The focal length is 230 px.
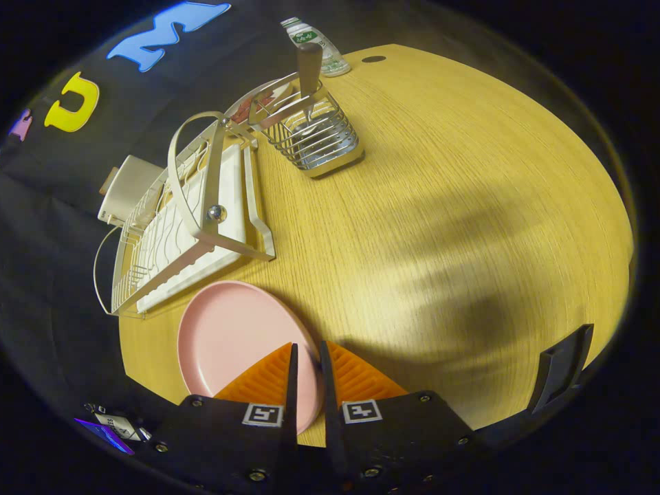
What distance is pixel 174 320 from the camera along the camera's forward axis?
0.277 m

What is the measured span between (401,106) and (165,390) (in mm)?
629

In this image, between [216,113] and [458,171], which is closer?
[458,171]

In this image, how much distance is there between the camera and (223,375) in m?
0.191

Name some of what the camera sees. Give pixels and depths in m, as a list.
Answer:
- table [444, 227]: 0.156 m
- plate [234, 337]: 0.200 m

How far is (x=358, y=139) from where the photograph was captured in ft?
0.657

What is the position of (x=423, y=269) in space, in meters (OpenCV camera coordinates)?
(0.068, 0.018, 0.152)

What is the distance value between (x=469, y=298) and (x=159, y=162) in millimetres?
934

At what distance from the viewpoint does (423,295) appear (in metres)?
0.145

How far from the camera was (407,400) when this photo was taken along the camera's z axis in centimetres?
6.4

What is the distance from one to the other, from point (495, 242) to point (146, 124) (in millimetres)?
875

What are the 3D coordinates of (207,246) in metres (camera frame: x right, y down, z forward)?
(-0.100, -0.002, 0.165)

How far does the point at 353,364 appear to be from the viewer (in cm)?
10.8

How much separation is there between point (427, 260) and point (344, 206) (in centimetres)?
9.5

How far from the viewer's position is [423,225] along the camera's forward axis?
165mm

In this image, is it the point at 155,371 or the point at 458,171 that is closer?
the point at 458,171

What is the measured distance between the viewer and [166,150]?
1.828 ft

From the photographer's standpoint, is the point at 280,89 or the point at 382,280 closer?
the point at 382,280
